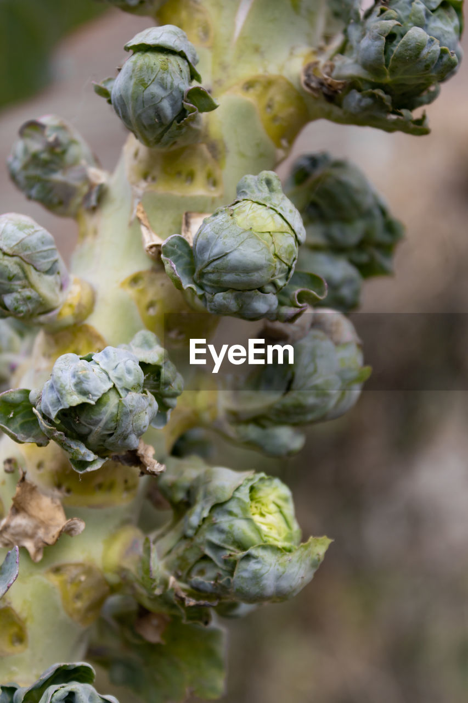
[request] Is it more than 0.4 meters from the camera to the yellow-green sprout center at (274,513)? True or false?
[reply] False.
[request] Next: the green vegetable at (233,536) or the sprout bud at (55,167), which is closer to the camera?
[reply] The green vegetable.
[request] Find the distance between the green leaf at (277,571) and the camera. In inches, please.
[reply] 10.9 inches.
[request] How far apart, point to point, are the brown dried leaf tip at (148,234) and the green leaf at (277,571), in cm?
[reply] 9.4 centimeters.
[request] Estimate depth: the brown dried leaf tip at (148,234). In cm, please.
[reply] 29.0 centimeters.
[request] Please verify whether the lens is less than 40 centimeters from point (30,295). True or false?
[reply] True.
